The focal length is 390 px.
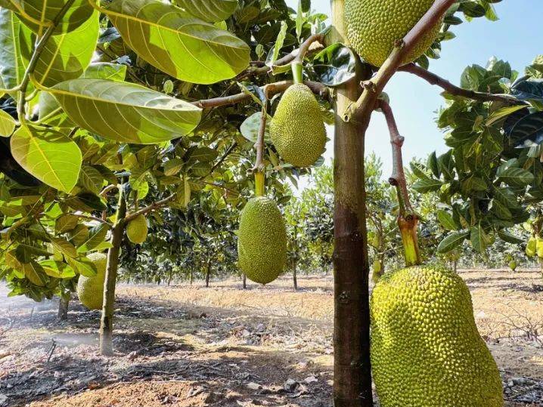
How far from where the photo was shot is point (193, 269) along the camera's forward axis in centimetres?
1689

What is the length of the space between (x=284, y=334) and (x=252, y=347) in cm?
150

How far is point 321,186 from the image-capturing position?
40.7 ft

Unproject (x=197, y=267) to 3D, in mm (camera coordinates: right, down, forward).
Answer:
(-2897, 2538, 15743)

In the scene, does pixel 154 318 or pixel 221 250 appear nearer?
pixel 154 318

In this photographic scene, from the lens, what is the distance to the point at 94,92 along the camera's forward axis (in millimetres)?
524

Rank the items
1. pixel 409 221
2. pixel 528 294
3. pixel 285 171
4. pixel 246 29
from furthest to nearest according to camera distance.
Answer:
1. pixel 528 294
2. pixel 285 171
3. pixel 246 29
4. pixel 409 221

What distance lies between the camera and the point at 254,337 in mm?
5940

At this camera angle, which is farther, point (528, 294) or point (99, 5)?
point (528, 294)

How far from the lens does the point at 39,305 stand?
48.8 feet

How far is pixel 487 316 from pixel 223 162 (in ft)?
27.4

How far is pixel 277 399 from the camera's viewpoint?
2691 mm

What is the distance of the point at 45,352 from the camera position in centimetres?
510

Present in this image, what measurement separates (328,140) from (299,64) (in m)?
0.33

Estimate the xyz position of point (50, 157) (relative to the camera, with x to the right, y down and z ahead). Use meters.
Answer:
(-0.38, -0.08, 0.70)

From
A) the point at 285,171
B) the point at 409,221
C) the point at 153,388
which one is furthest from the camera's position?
the point at 153,388

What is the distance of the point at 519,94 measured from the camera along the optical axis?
3.45 feet

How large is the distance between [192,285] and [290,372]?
76.1 ft

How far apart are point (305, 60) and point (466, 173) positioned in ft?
2.78

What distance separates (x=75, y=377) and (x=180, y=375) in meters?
0.99

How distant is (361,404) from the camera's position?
102 cm

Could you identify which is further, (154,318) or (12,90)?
(154,318)

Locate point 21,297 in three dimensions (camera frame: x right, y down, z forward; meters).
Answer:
(-11.90, 4.52, 19.71)
